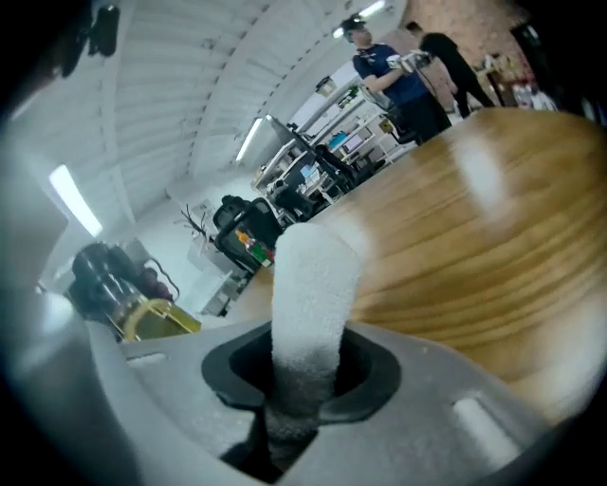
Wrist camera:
Depth estimate for the spot at 427,244, please.
0.13 metres.
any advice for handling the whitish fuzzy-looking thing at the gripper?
hold it gently and don't squeeze hard, since it looks soft and could get squashed.
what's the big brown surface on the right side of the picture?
a wooden tabletop
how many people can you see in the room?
two people
